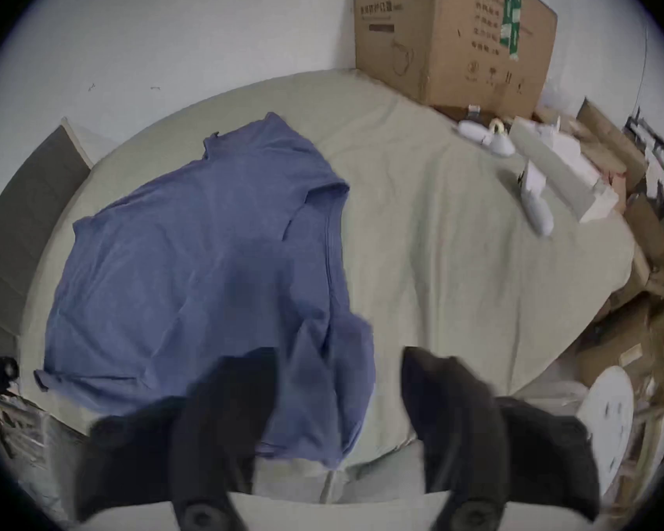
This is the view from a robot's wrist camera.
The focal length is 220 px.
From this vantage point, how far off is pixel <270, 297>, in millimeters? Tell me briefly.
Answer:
The distance from the camera to pixel <270, 297> is 205 millimeters.
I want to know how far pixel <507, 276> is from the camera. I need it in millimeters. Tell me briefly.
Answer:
The distance between the lens and pixel <507, 276> is 205 millimeters.
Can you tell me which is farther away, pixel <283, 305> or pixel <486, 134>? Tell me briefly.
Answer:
Seen from the camera, of pixel <283, 305> and pixel <486, 134> the further one is pixel <486, 134>.
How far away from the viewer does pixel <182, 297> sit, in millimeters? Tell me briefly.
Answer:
Pixel <182, 297> appears at a camera distance of 212 millimeters.
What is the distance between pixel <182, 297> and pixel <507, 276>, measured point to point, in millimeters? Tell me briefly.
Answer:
The vector from pixel <182, 297> to pixel <507, 276> has a length of 370 millimeters.
